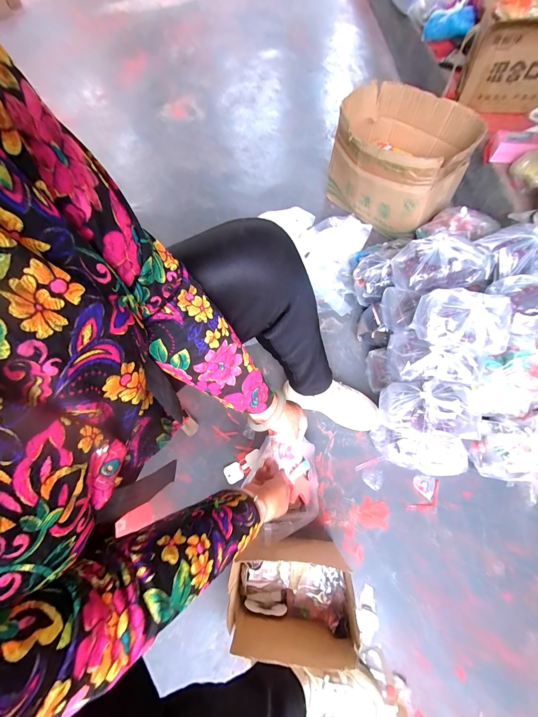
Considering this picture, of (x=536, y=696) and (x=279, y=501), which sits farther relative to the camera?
(x=536, y=696)

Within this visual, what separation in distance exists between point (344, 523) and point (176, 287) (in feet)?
1.966

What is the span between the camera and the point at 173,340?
0.309 metres

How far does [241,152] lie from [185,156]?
25.6 cm

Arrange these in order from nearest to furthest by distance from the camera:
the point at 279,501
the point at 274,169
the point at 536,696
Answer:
the point at 279,501 → the point at 536,696 → the point at 274,169

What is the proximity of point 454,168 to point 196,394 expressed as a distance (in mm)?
877

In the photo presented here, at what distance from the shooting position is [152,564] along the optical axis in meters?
0.255

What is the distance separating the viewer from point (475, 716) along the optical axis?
1.580 ft

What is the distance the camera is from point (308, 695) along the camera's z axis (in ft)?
1.444

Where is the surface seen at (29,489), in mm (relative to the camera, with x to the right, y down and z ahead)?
(-136, 75, 156)

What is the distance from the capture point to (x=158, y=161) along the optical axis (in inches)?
48.94

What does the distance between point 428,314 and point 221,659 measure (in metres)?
0.776

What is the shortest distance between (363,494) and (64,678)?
1.906ft

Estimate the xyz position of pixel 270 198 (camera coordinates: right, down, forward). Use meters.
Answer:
(0.004, -0.624, 1.066)

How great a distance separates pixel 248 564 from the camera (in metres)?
0.496

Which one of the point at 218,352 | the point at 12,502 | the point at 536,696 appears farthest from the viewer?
the point at 536,696

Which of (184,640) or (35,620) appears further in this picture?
(184,640)

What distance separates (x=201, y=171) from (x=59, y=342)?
123.7cm

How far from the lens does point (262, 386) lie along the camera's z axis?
1.298 ft

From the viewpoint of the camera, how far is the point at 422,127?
840 millimetres

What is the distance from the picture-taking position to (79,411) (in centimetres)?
18.8

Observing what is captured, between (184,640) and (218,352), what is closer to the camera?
(218,352)

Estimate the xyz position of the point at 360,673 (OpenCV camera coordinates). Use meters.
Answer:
(0.162, 0.559, 0.487)
